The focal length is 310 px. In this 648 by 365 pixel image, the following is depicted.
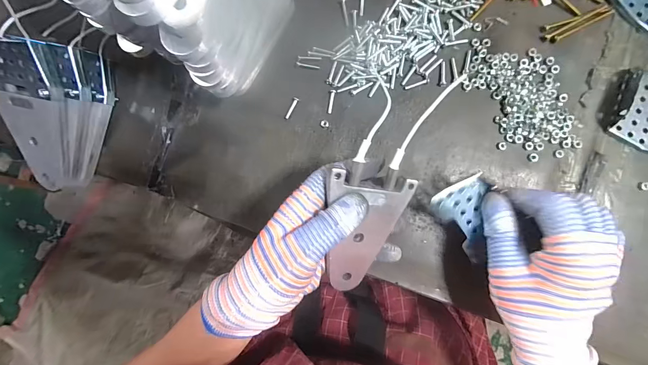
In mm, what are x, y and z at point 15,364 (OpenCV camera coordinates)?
(-1272, 749, 1263)

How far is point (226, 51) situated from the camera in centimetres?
22.0

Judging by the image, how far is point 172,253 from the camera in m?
1.16

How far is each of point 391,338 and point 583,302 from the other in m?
0.16

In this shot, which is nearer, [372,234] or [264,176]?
[372,234]

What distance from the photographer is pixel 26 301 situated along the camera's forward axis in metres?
1.22

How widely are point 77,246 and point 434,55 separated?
1.47 meters

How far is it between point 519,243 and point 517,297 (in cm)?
3.8

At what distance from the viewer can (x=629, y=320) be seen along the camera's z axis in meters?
0.27

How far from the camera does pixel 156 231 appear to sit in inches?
43.92

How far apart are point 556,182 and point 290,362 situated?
274 millimetres

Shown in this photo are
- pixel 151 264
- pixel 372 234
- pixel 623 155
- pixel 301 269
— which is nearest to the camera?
pixel 301 269

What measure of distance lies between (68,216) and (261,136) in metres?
1.34

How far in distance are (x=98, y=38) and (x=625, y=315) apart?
1.778 feet

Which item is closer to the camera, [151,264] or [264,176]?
[264,176]

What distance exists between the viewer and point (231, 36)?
0.22m

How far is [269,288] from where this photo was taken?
0.20m

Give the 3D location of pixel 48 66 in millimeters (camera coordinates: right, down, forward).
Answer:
(-226, -95, 251)

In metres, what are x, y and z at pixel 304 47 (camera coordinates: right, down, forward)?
(-0.019, -0.132, 0.298)

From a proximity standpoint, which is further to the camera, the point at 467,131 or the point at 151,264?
the point at 151,264

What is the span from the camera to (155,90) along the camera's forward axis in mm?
319

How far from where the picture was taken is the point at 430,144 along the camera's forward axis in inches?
11.11

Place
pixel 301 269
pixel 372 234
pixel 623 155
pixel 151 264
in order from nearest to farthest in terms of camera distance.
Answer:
pixel 301 269, pixel 372 234, pixel 623 155, pixel 151 264
